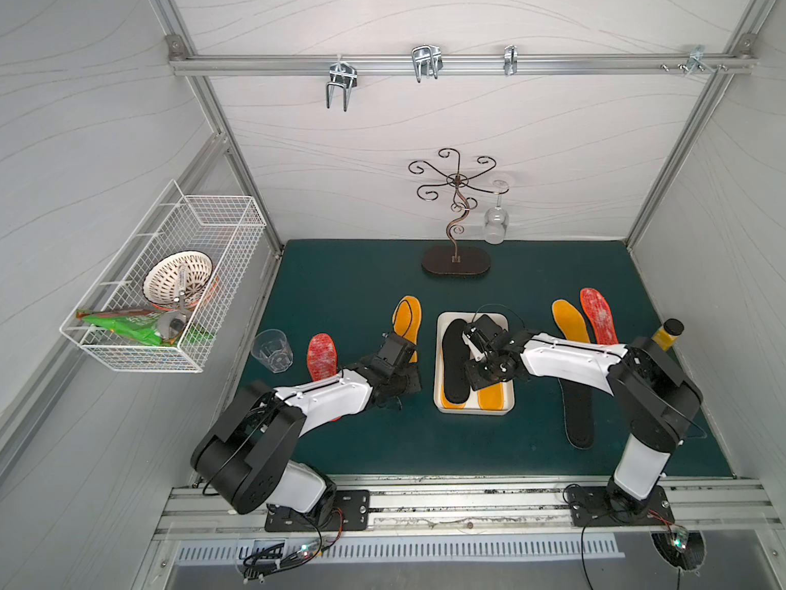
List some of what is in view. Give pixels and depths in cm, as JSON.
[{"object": "clear plastic cup", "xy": [271, 347], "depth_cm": 95.7}, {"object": "white wire basket", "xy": [163, 300], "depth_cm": 65.6}, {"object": "hanging wine glass", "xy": [496, 221], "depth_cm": 99.6}, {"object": "aluminium base rail", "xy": [545, 507], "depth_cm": 76.9}, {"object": "white plastic strainer", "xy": [179, 279], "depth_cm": 65.3}, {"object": "green plastic item", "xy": [145, 326], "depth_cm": 56.2}]
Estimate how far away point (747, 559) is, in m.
0.711
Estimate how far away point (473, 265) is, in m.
1.178
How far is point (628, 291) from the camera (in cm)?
112.1
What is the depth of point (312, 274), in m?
1.168
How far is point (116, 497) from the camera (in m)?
0.641
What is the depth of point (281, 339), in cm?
94.7
